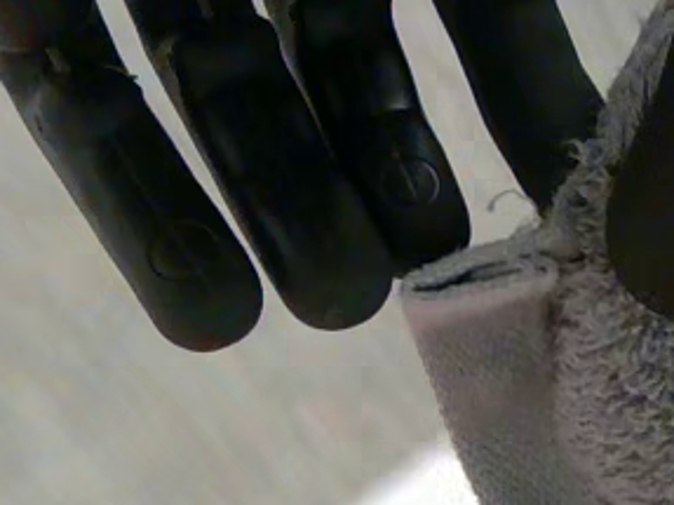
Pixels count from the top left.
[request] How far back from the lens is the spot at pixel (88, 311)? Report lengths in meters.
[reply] Looks like 0.58 meters.
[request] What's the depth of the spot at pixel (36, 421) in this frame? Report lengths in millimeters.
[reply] I'd estimate 578 millimeters.
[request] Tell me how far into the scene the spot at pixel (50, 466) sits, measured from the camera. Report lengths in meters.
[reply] The depth is 0.58 meters.
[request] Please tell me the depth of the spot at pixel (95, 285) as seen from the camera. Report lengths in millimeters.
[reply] 579 millimeters, roughly.
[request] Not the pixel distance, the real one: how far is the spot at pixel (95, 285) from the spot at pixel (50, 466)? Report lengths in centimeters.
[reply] 12 centimeters
